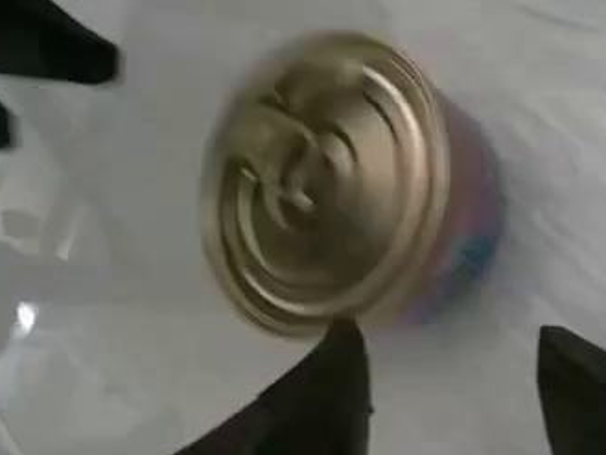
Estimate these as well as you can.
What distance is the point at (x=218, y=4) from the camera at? Estimated at 29.4 cm.
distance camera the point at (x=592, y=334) The camera is 15.8 cm from the point at (x=592, y=334).
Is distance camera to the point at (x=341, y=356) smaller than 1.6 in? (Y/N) N
